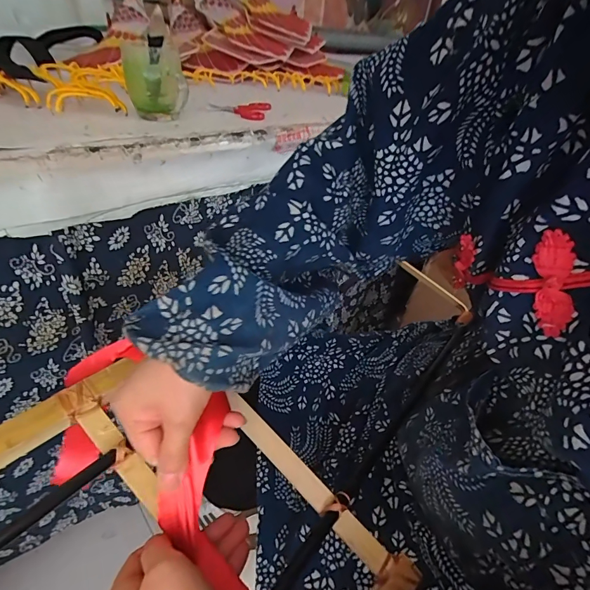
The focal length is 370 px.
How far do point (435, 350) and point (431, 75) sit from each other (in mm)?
316

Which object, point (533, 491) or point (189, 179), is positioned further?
point (189, 179)

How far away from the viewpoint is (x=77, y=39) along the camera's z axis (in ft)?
3.60

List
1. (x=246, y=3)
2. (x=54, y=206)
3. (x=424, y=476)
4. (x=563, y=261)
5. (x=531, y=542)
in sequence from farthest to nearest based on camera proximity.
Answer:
1. (x=246, y=3)
2. (x=54, y=206)
3. (x=424, y=476)
4. (x=531, y=542)
5. (x=563, y=261)

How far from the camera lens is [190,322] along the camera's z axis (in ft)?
0.81

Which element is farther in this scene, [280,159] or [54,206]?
[280,159]

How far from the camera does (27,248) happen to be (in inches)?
17.17

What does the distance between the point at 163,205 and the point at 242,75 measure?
578mm

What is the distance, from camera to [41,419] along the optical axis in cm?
27.7

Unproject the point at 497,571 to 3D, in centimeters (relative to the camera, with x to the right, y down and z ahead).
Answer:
(16.3, 22.3, 30.1)

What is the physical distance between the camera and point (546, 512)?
25.3 cm

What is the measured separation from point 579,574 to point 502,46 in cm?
33.0

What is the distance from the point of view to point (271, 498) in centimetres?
46.5

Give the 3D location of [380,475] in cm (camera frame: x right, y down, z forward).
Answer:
(9.3, 19.6, 40.6)

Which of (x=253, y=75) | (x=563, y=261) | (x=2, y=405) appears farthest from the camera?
(x=253, y=75)

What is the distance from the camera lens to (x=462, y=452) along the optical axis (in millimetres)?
303

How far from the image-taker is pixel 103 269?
0.52m

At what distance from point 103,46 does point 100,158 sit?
697mm

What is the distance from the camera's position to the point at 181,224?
562 millimetres

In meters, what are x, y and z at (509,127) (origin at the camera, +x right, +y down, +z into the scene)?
(0.128, -0.100, 0.222)

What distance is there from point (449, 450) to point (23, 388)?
555mm

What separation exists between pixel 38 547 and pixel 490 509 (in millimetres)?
835
